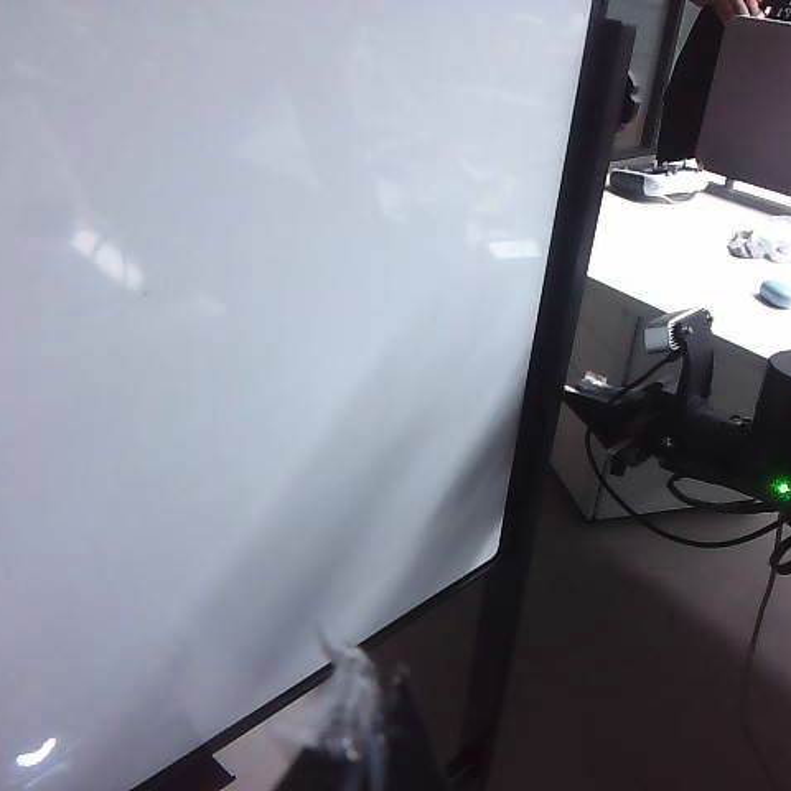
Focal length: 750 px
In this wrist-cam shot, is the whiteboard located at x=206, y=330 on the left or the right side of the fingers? left
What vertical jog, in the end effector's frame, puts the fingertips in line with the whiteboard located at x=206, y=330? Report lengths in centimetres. down by 8
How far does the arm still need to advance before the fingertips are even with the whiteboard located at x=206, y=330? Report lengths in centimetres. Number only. 30
